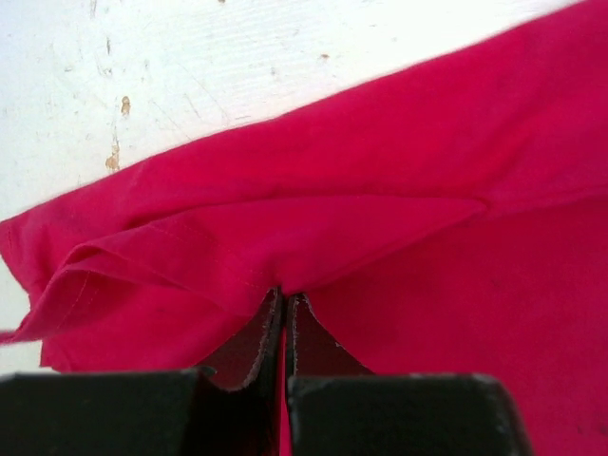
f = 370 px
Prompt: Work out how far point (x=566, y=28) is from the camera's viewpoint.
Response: ~13.9 centimetres

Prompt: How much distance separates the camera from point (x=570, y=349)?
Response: ~15.1 centimetres

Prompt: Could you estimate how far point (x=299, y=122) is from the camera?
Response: ~16.1 centimetres

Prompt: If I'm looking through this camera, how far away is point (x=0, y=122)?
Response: ~20.6 centimetres

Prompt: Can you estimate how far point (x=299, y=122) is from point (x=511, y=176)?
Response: ~9.0 centimetres

